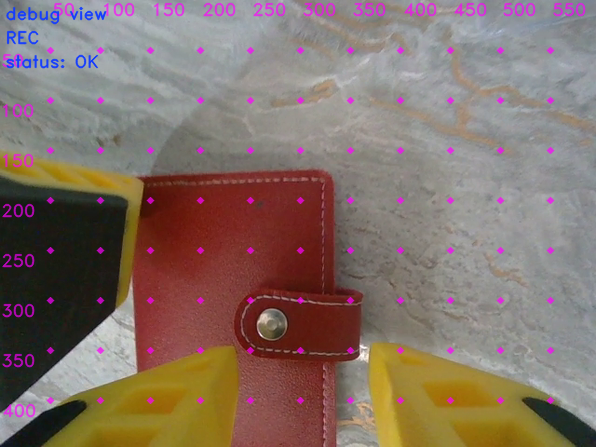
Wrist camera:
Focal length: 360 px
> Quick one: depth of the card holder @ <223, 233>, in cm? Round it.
12 centimeters
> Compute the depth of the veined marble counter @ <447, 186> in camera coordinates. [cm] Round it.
12 centimeters
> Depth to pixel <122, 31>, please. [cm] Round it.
14 centimeters
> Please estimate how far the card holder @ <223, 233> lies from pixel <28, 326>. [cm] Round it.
6 centimeters
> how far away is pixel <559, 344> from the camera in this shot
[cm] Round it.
12 centimeters
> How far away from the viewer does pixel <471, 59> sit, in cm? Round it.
11 centimeters
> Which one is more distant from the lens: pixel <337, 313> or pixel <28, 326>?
Pixel <337, 313>
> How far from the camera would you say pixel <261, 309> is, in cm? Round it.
11 centimeters
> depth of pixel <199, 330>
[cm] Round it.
13 centimeters
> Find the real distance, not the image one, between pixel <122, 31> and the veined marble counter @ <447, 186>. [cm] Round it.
13 centimeters
